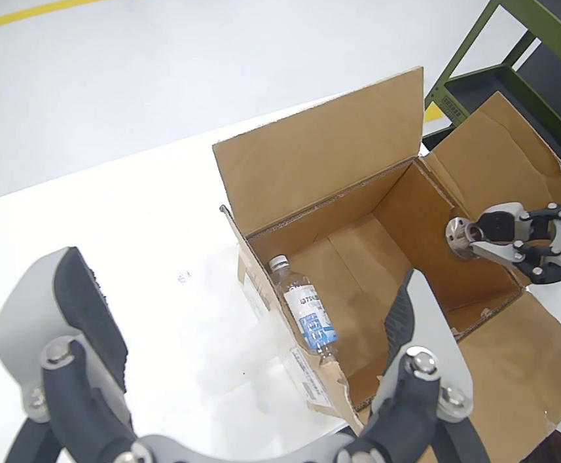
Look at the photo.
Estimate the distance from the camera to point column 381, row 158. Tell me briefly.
Point column 381, row 158 sits 0.464 meters from the camera.
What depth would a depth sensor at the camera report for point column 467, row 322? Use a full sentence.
The distance from the camera to point column 467, row 322 is 0.422 meters.
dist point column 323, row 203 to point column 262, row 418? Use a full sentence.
Taking depth into account, point column 323, row 203 and point column 262, row 418 are 0.329 meters apart.
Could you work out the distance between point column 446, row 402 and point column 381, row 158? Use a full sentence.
The vector from point column 446, row 402 to point column 381, row 158 has a length of 0.420 meters.
